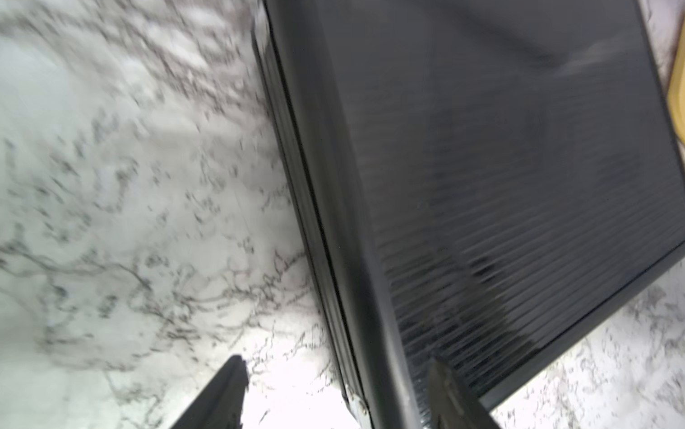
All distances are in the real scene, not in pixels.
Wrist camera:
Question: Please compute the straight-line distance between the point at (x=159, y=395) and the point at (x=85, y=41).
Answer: 6.0 inches

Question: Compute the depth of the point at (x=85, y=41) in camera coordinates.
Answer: 5.0 inches

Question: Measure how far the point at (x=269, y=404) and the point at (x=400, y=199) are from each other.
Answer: 4.7 inches

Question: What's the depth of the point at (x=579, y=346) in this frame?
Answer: 11.0 inches

